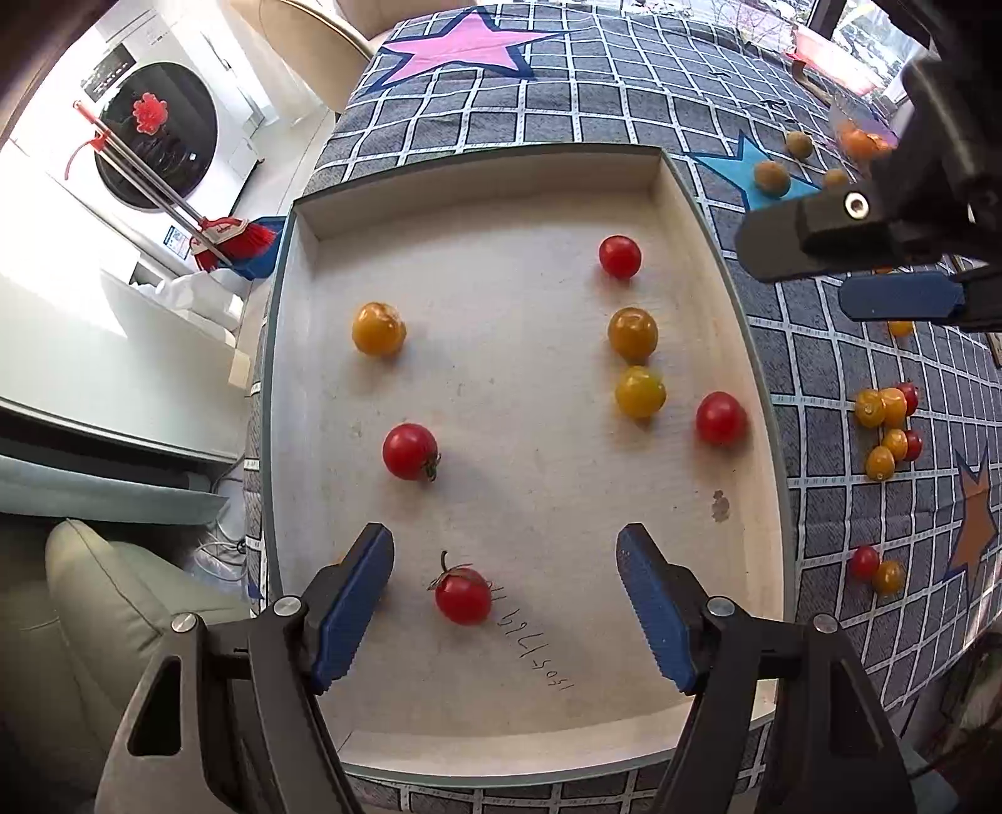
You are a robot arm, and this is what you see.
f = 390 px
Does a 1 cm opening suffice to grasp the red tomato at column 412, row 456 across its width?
no
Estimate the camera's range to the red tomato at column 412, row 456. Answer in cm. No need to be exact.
15 cm
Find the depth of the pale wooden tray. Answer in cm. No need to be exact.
19 cm
